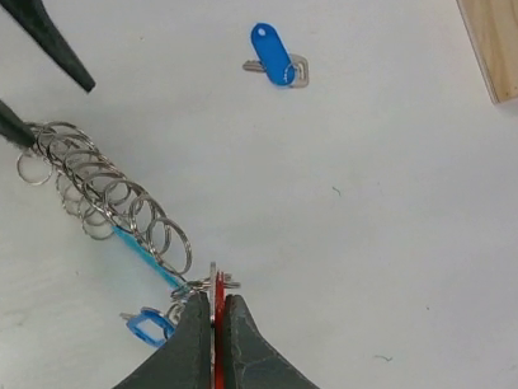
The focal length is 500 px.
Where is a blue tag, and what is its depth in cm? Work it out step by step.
Position in the image: (269, 48)
Opposite edges: (257, 25), (288, 85)
Size in pixels = √((288 - 257)² + (85 - 25)²) = 68 px
Real size ≈ 4.9 cm
Distance from the camera = focal length × real size / size in pixels = 500 × 4.9 / 68 = 36.0 cm
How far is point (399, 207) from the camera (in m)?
0.400
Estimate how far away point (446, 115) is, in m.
0.421
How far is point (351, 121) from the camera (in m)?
0.387
